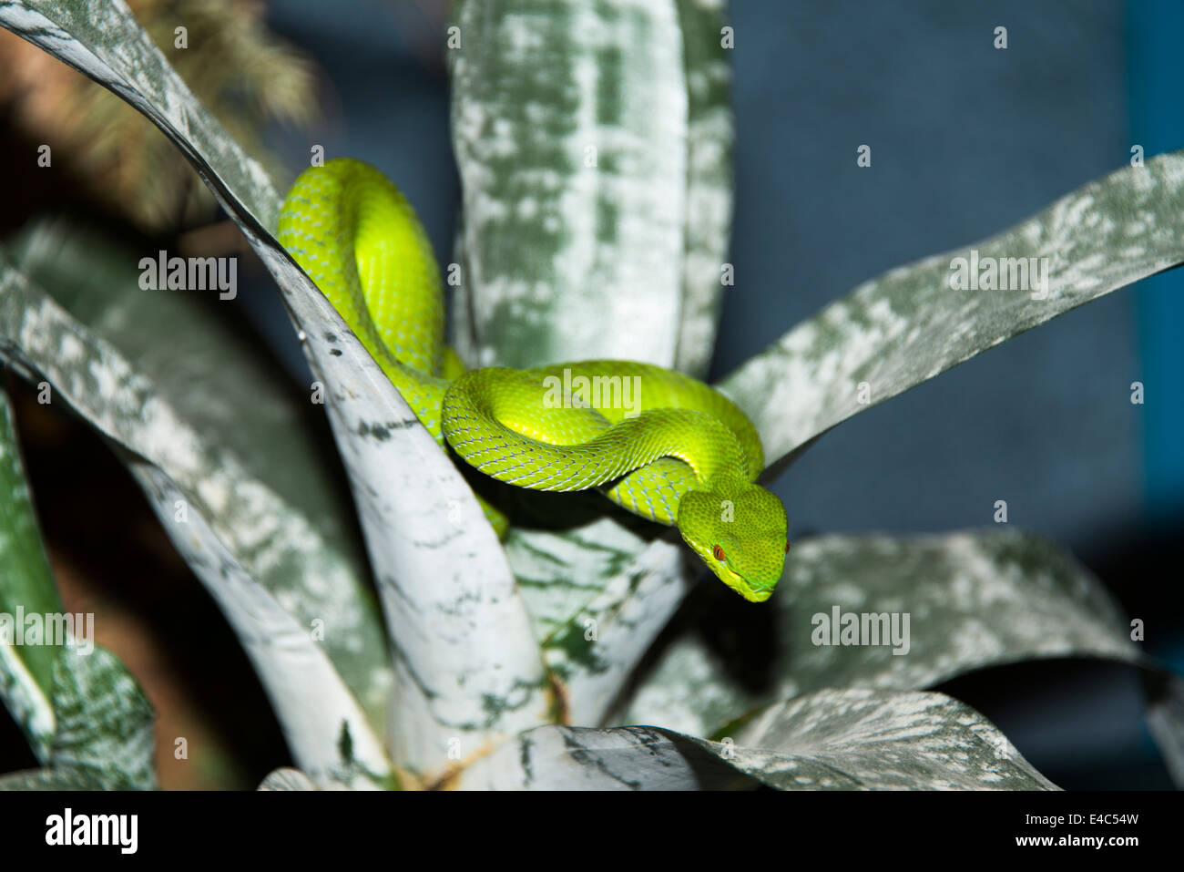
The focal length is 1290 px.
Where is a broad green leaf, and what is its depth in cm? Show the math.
Position in the image: (773, 752)
Opposite edges: (451, 784), (1010, 746)
Apparent size = √((1010 - 451)² + (784 - 746)²) = 560 px
Actual size ≈ 17.4 cm
Distance = focal length × actual size / apparent size = 1290 × 17.4 / 560 = 40.1 cm
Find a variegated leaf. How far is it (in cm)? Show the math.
Position in the image: (889, 580)
Opposite edges: (640, 681), (1099, 584)
Apparent size = √((1099 - 640)² + (681 - 584)²) = 469 px
Actual size ≈ 20.7 cm
Distance = focal length × actual size / apparent size = 1290 × 20.7 / 469 = 56.9 cm
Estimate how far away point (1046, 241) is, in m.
0.443
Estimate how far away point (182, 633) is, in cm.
72.8
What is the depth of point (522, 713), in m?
0.489
